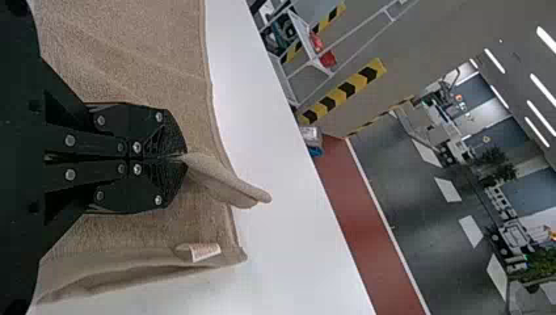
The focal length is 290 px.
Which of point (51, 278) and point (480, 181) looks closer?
point (51, 278)

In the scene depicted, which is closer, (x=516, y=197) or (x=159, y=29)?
(x=159, y=29)

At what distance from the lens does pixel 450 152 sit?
337.57 inches

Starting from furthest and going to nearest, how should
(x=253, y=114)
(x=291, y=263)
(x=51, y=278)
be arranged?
(x=253, y=114) → (x=291, y=263) → (x=51, y=278)

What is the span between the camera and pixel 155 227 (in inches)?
9.31

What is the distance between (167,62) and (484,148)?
11.57 meters

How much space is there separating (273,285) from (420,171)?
553.0 cm

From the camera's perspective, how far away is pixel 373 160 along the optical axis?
3.50m

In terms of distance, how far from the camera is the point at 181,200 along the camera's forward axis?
0.852ft

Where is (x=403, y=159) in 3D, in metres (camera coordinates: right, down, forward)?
(1.990, 0.053, 4.673)

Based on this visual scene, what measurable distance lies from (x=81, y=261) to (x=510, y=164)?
11.87 metres

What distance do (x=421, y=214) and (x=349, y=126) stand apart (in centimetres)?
195.7

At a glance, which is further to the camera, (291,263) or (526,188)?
(526,188)

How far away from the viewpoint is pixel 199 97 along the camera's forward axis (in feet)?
1.14

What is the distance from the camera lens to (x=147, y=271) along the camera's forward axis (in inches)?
8.48

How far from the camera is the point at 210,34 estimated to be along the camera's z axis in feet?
1.50

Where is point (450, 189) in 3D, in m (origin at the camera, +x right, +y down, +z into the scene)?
(3.895, 0.774, 6.552)

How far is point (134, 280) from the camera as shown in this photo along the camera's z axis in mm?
206

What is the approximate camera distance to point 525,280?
651.5cm

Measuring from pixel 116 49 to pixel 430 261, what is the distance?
3606mm

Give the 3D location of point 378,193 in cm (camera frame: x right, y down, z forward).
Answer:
(103.8, 40.3, 307.2)

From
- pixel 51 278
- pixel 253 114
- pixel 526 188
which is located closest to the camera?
pixel 51 278

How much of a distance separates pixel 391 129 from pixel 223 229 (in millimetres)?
5412
